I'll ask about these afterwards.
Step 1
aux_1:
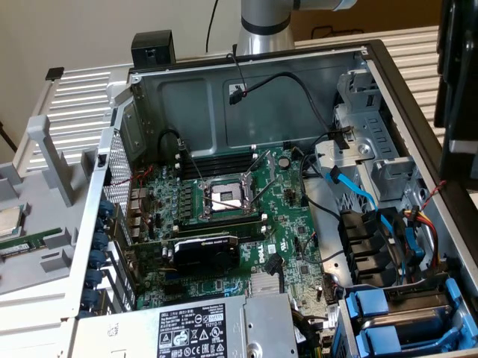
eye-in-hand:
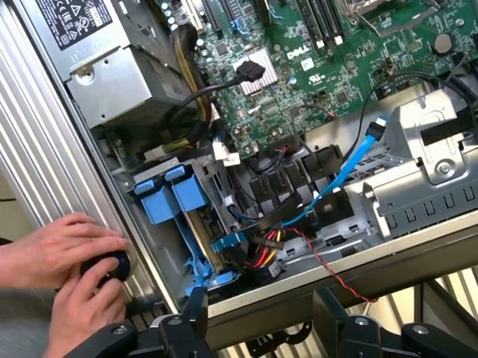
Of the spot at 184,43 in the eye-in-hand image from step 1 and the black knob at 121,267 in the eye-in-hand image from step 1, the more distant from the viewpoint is the black knob at 121,267 in the eye-in-hand image from step 1.
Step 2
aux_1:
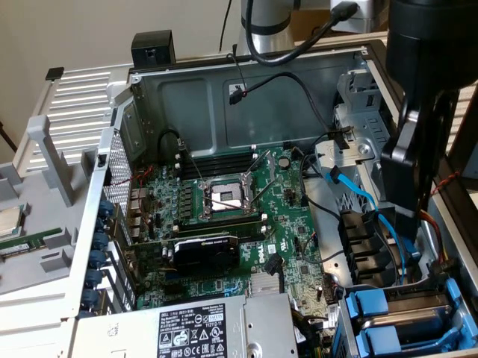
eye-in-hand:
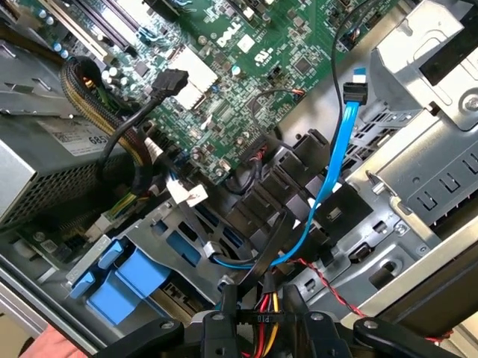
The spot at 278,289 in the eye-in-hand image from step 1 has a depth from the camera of 25.2 cm.
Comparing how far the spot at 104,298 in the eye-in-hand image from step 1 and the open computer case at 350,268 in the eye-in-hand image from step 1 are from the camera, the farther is the spot at 104,298 in the eye-in-hand image from step 1.
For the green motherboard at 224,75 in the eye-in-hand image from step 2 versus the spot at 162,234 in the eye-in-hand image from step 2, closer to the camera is the spot at 162,234 in the eye-in-hand image from step 2.
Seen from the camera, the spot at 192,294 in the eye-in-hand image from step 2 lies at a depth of 19.4 cm.
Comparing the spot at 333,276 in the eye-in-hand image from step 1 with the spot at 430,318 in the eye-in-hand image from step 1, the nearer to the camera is the spot at 333,276 in the eye-in-hand image from step 1.
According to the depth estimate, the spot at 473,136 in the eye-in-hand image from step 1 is 27.8 cm from the camera.
